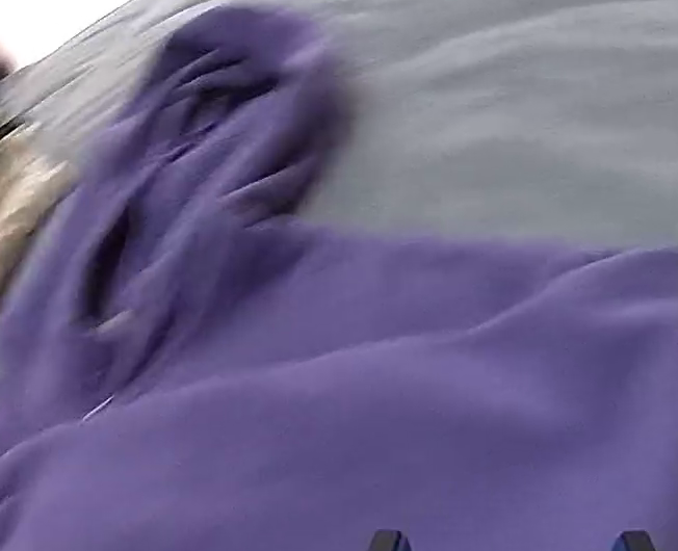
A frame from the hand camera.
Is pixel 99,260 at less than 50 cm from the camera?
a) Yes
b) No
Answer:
a
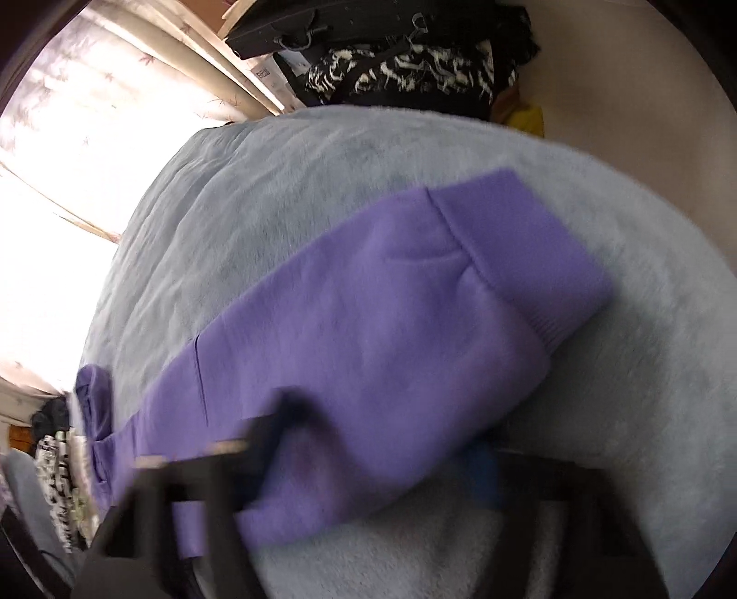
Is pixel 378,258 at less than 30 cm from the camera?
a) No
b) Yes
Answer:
b
